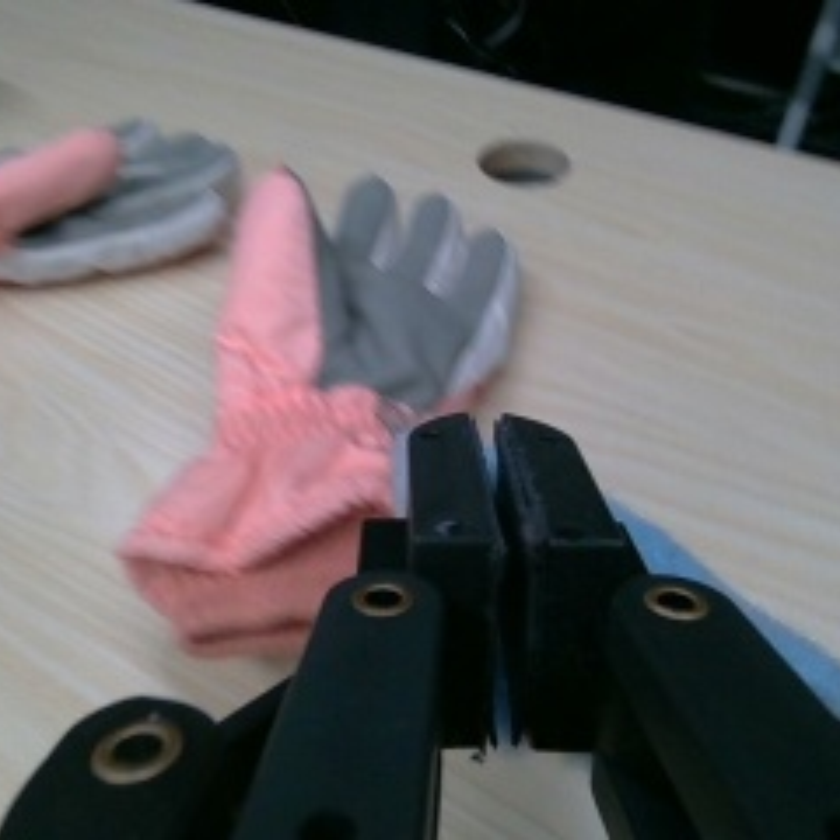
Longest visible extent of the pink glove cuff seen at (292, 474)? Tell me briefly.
Approximately 7.8 centimetres.
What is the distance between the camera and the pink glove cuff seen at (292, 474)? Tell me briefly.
Roughly 21.4 centimetres from the viewpoint.
